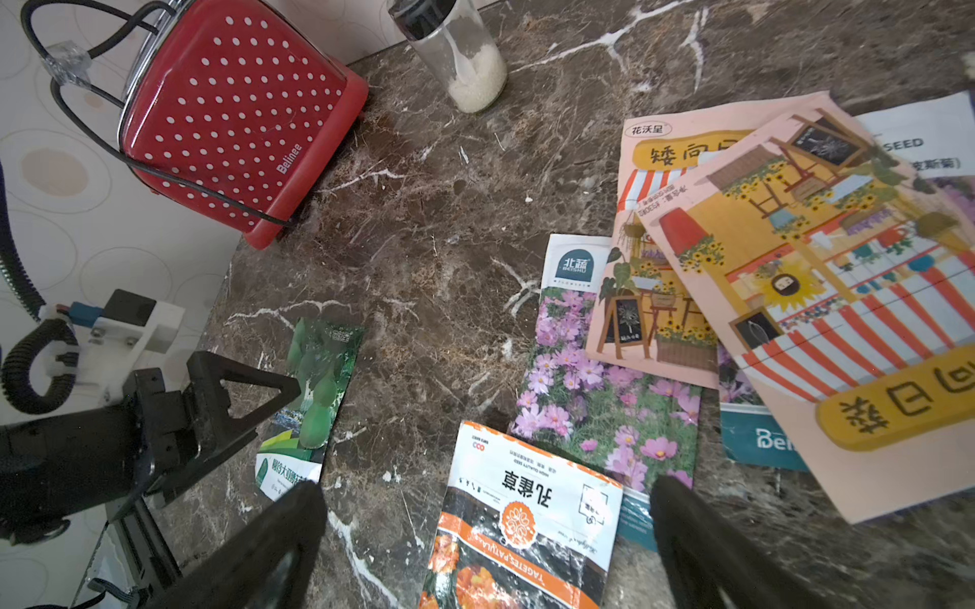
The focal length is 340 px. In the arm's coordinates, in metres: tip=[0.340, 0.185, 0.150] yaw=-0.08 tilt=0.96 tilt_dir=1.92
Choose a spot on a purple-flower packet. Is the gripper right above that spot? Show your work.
Purple-flower packet: pixel (606, 401)
Going straight down, the gripper lands at: (601, 473)
Error right in the picture ≈ 0.007 m
Error up in the picture ≈ 0.038 m
Picture right, in the arm's axes = (cos(yaw), sin(yaw)) = (cos(-0.08), sin(-0.08)) = (0.997, -0.080)
Picture up, in the arm's axes = (-sin(yaw), cos(yaw)) = (0.080, 0.997)
Move = error right × picture right + error up × picture up = 0.007 × (0.997, -0.080) + 0.038 × (0.080, 0.997) = (0.010, 0.037) m
Goal = tip + move = (0.340, 0.185) + (0.010, 0.037) = (0.350, 0.222) m
Length of the move = √(0.010² + 0.037²) = 0.038 m
Lined up (within 0.02 m)? 0.038 ≥ 0.02, so no
